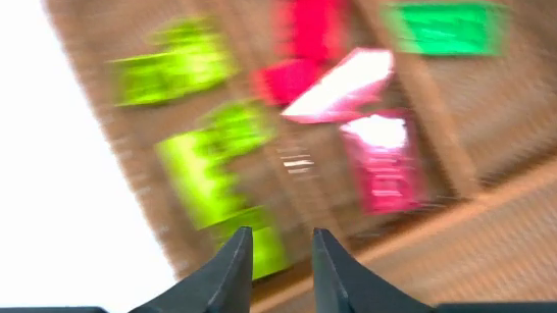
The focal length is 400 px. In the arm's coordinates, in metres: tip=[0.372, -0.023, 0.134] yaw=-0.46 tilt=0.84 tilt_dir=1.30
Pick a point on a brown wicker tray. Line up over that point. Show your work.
Brown wicker tray: pixel (509, 225)
Where the gripper would land: (324, 200)
Offset right in the picture: about 0.126 m
Offset up in the picture: about -0.016 m
Picture right, in the arm's axes = (cos(yaw), sin(yaw)) = (cos(-0.46), sin(-0.46)) = (0.896, -0.444)
Picture up, in the arm's axes = (-sin(yaw), cos(yaw)) = (0.444, 0.896)
Move = offset right * picture right + offset up * picture up = 0.126 * (0.896, -0.444) + (-0.016) * (0.444, 0.896) = (0.106, -0.070) m
New position = tip + move = (0.372, -0.023) + (0.106, -0.070) = (0.478, -0.093) m
Distance to move = sqrt(0.106^2 + (-0.070)^2) = 0.127 m
Already lined up (within 0.02 m)? 0.127 >= 0.02, so no
